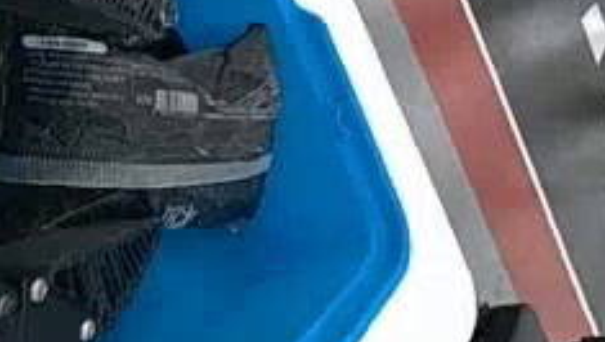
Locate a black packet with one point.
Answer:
[119, 109]

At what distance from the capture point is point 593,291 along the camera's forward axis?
3.232 metres

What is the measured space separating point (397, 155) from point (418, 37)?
1.997 m

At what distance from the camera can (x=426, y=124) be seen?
2135 mm

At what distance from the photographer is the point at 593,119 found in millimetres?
4510

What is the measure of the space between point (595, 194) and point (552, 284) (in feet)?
4.928

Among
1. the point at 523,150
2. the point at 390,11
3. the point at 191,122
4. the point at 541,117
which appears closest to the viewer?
the point at 191,122

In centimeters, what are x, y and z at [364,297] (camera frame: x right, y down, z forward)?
(2.6, 5.2, 23.7)

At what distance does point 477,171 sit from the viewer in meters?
2.402

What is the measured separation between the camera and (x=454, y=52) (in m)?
2.561

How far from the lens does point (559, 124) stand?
143.54 inches

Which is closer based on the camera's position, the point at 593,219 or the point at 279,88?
the point at 279,88

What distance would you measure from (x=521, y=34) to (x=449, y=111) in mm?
1605

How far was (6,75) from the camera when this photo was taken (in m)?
0.198

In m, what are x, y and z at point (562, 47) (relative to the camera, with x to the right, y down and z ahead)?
(2.128, -1.009, 4.343)

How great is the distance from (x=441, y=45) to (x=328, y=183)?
236.6cm

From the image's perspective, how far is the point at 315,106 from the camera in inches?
9.50

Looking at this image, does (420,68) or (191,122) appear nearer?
(191,122)
